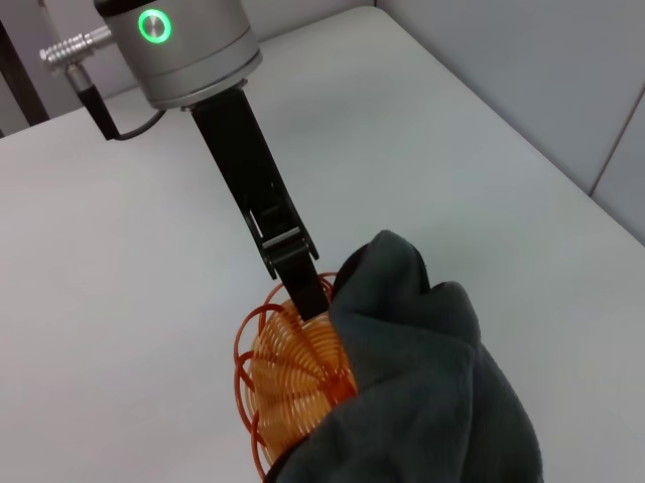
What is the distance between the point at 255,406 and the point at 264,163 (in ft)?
0.414

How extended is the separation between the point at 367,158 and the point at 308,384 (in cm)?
30.0

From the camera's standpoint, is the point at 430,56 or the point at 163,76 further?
the point at 430,56

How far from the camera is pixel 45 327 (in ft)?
1.627

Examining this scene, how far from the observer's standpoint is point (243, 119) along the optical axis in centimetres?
25.3

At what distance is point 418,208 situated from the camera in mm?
548

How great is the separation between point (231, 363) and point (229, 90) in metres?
0.273

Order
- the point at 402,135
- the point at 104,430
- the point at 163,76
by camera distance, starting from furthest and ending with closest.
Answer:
the point at 402,135 → the point at 104,430 → the point at 163,76

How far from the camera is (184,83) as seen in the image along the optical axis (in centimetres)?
24.0

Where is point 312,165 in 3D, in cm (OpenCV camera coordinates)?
(0.7, -6.6, 58.8)

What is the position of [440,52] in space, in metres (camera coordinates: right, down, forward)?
(0.147, -0.200, 0.685)

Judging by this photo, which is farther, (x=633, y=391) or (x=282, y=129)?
(x=282, y=129)

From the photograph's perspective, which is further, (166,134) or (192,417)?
(166,134)

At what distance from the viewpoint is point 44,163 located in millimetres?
597

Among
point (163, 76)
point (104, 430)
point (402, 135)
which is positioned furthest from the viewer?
point (402, 135)

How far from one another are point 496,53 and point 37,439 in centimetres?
51.4

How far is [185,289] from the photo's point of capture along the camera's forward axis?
0.510 metres

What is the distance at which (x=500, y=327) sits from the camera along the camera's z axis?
47.6cm

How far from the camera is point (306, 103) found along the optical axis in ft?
2.088

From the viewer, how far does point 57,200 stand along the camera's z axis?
1.872 feet

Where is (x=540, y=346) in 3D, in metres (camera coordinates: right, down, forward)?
(0.174, 0.083, 0.468)

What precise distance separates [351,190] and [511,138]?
16.2cm

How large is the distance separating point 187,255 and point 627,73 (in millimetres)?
373
